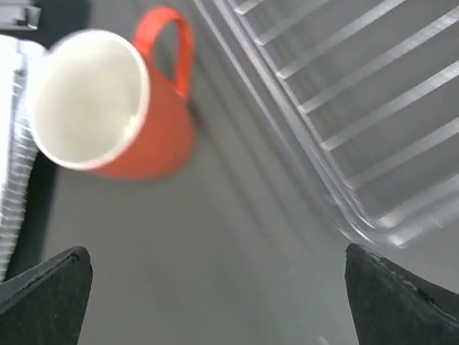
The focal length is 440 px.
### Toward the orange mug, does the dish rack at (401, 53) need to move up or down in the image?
down

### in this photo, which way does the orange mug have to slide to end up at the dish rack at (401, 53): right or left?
right

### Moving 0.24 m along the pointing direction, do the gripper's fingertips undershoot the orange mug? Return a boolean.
false

